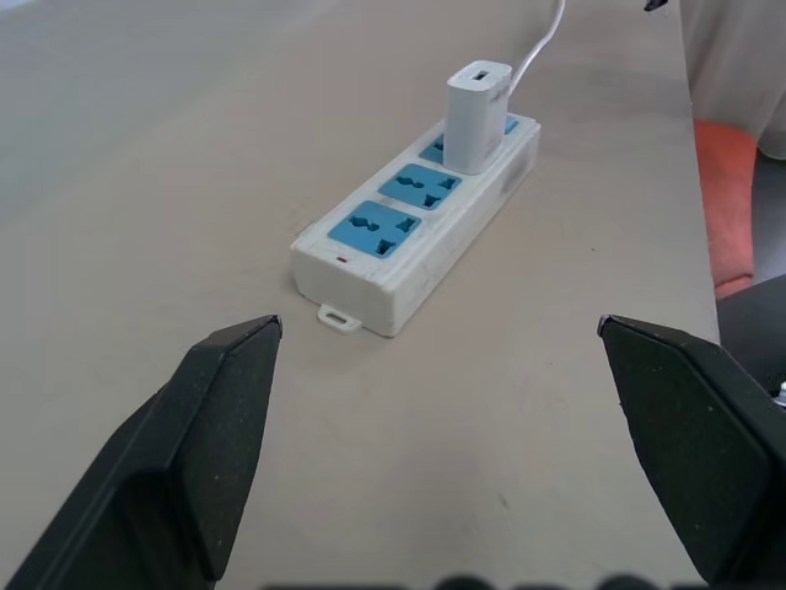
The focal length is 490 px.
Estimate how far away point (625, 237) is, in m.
0.28
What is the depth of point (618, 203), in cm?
29.7
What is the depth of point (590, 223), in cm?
28.5
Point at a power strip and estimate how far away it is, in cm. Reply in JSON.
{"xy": [372, 258], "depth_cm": 21.0}
